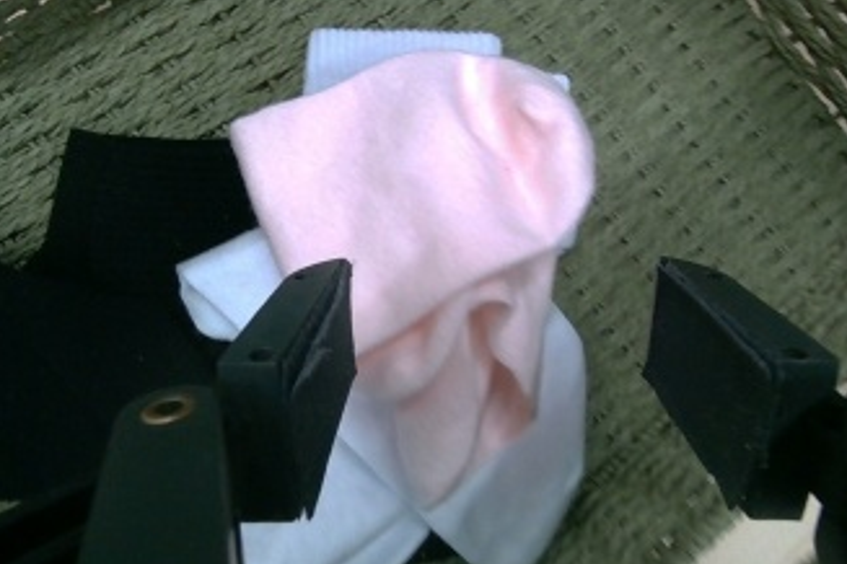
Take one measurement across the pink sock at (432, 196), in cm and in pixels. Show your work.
True size: about 10.6 cm
Edge pixels: (370, 72), (534, 398)
Size in pixels = sqrt((534 - 370)^2 + (398 - 72)^2) = 365 px
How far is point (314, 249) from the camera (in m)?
0.151
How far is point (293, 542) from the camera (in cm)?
15.9
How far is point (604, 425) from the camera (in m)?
0.206
